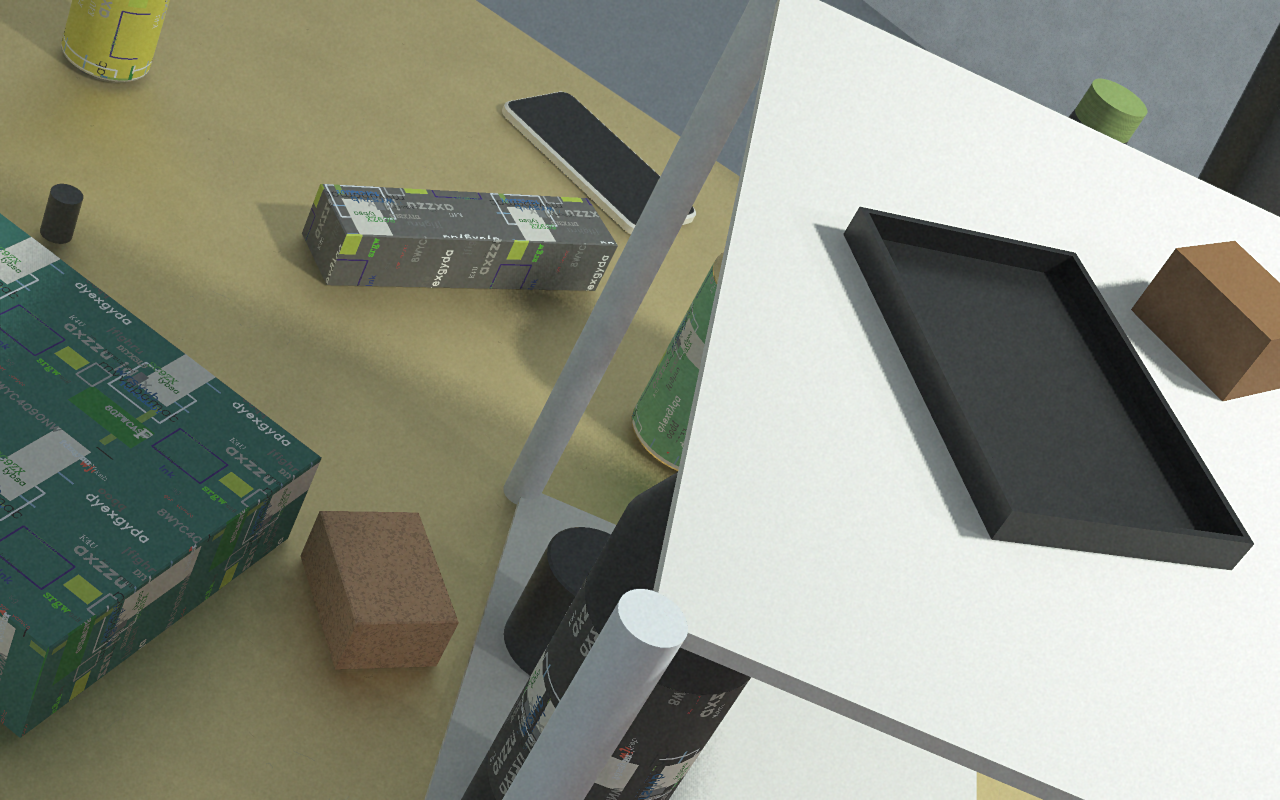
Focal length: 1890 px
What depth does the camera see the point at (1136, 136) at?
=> 148.8 inches.
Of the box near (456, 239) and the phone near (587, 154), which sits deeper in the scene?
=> The phone.
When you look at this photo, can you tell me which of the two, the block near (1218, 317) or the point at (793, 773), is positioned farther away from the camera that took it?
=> The point at (793, 773).
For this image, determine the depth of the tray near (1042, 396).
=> 25.3 inches.
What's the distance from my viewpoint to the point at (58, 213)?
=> 39.0 inches.
